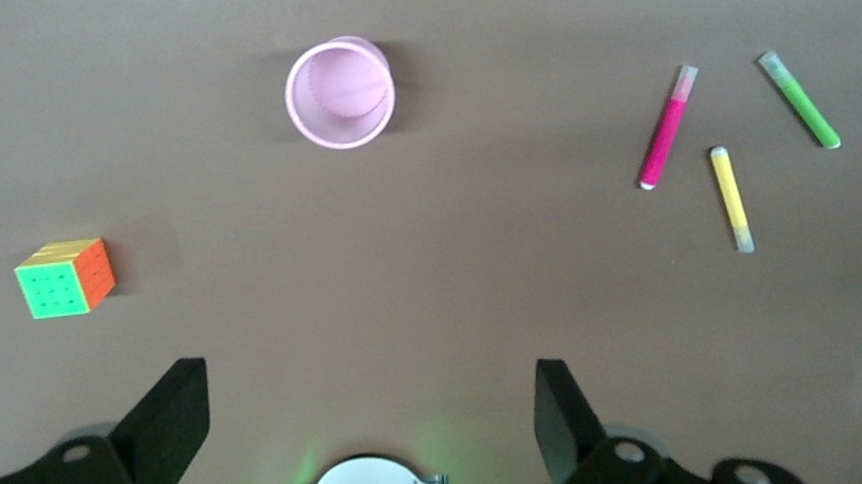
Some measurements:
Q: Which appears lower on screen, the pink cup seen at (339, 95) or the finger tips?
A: The finger tips
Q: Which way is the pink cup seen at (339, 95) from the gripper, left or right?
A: Left
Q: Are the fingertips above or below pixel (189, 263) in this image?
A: Below
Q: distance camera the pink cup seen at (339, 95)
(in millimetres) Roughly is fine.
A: ~554 millimeters
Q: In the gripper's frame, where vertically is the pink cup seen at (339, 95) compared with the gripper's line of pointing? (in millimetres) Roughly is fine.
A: Up by 116 millimeters
